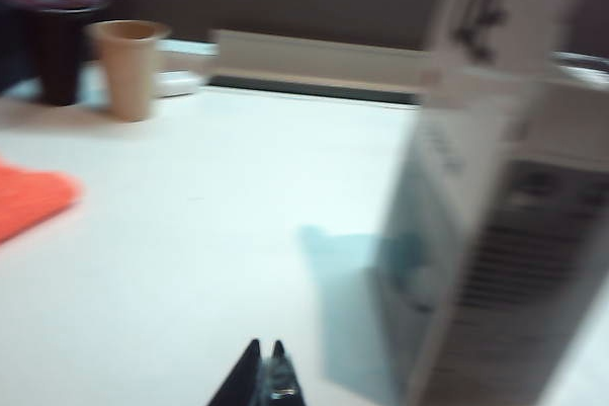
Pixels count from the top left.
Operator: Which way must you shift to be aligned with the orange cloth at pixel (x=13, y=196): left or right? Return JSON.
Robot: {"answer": "left"}
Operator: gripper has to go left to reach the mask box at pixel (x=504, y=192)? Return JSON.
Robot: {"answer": false}
